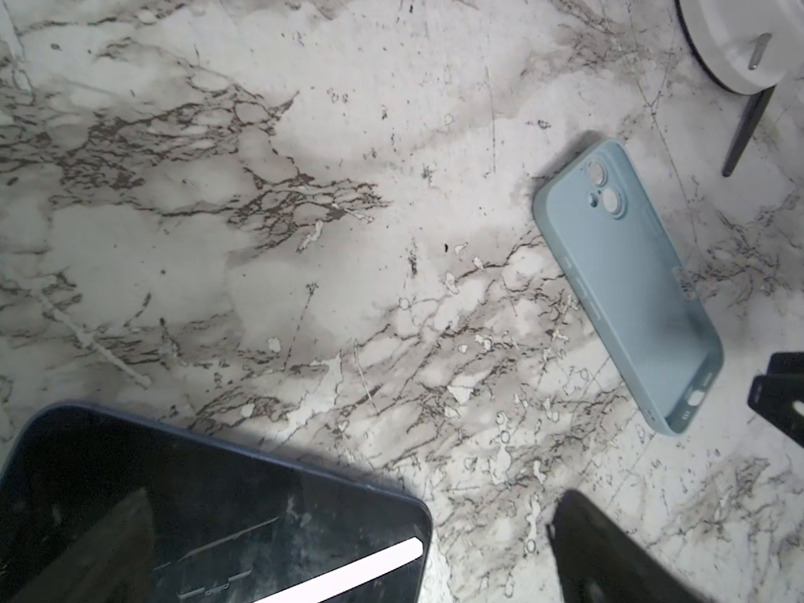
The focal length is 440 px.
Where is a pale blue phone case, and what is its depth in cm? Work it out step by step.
Position in the image: (595, 215)
Opposite edges: (569, 165), (695, 411)
Apparent size = √((695 − 569)² + (411 − 165)²) = 276 px
Physical size ≈ 15.5 cm
Distance from the camera = focal length × physical size / apparent size = 440 × 15.5 / 276 = 24.7 cm
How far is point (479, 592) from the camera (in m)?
0.19
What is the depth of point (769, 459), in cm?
28.4
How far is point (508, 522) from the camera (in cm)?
19.8
